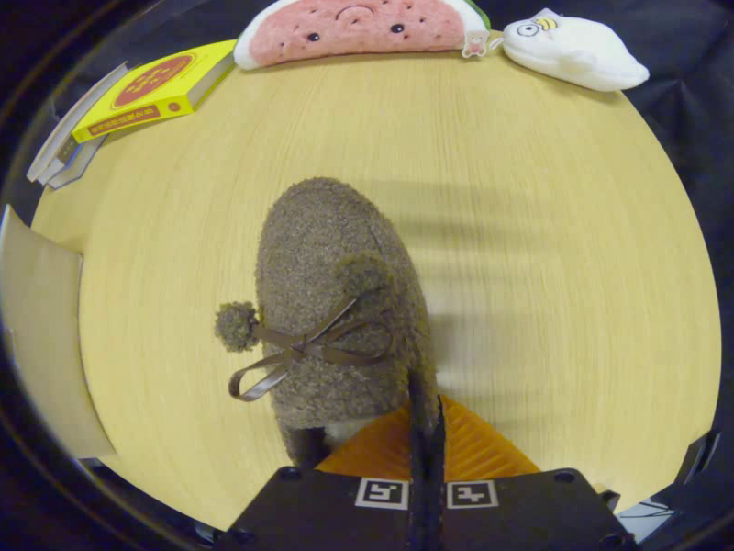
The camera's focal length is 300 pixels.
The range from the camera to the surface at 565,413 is sixteen centimetres.
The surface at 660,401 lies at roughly fourteen centimetres from the camera.
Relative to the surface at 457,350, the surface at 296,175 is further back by four centimetres.
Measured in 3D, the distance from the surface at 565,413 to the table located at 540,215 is eighteen centimetres.
